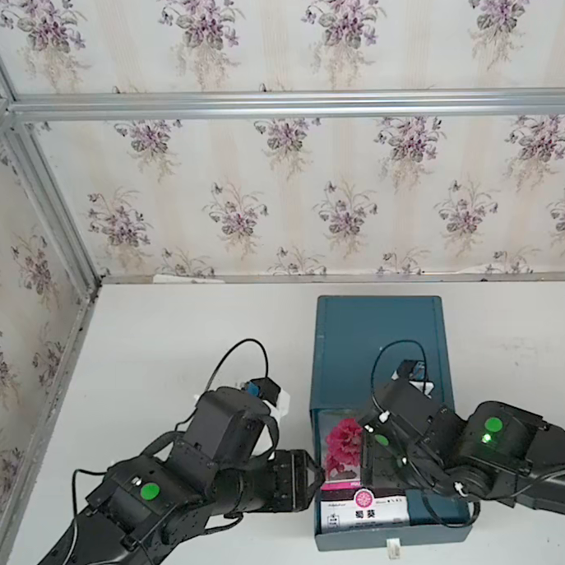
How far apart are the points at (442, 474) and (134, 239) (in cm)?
88.6
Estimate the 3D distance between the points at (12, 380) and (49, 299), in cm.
18.7
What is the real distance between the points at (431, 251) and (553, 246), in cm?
25.0
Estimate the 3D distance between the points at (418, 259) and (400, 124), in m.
0.30
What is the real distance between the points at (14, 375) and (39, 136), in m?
0.40
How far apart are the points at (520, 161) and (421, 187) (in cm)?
18.2
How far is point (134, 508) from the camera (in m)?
0.49
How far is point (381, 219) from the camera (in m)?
1.16
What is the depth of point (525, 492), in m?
0.50
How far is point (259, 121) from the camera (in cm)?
101.5
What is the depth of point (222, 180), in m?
1.10
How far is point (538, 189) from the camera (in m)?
1.12
